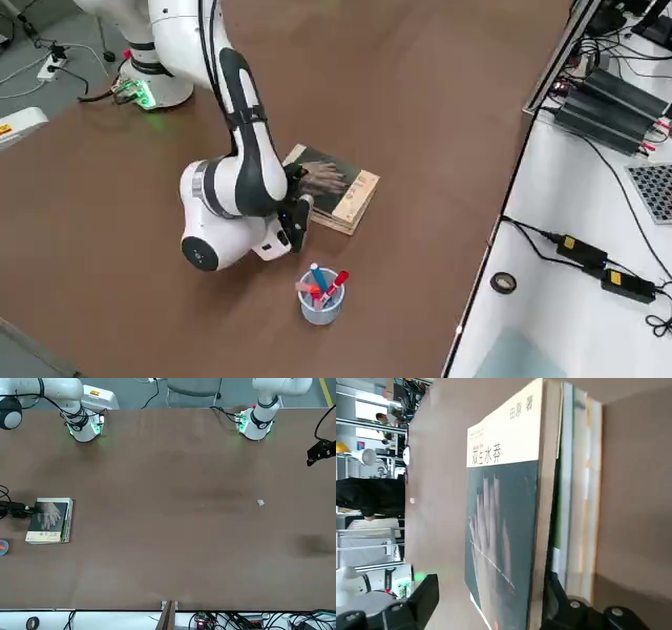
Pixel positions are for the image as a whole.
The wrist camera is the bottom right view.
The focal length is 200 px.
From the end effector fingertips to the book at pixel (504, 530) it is 1.5 inches.
